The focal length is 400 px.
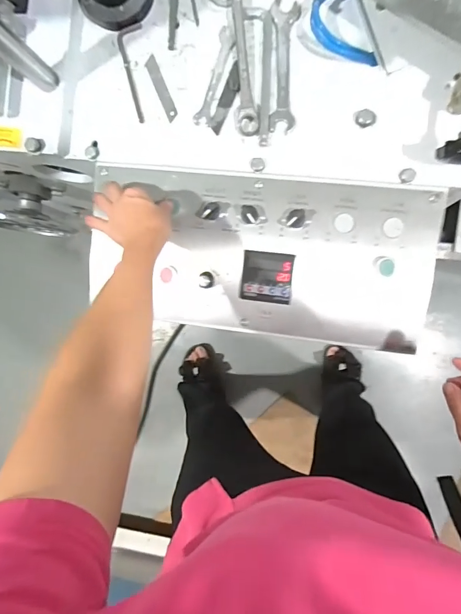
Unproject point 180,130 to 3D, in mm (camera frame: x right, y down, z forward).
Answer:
(-72, -254, 572)

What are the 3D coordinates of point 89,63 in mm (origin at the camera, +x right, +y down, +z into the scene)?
(-208, -358, 584)

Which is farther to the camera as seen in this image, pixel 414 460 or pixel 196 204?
pixel 414 460

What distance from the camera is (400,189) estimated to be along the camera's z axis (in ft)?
1.728

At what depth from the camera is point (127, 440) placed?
0.960ft

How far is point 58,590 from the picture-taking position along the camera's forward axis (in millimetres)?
167

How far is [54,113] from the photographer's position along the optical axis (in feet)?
1.928

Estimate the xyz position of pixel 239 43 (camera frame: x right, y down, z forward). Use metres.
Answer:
(0.012, -0.356, 0.535)

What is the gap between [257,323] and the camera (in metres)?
0.584

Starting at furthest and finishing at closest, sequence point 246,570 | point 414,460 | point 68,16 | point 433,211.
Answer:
point 414,460
point 68,16
point 433,211
point 246,570

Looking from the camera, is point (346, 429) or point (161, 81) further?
point (346, 429)

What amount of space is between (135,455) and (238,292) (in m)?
0.887

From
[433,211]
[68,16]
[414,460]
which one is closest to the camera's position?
[433,211]

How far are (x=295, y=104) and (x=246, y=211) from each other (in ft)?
0.526

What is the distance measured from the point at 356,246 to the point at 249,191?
16.8 centimetres

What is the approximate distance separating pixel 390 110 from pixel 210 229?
29.0 centimetres

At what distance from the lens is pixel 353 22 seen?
1.739 feet

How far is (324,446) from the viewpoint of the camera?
707 millimetres

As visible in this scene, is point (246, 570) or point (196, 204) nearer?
point (246, 570)

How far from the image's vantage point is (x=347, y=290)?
570 millimetres

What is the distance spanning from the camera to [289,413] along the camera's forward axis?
1.218m

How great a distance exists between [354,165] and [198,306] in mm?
292

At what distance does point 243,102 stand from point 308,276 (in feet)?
0.846
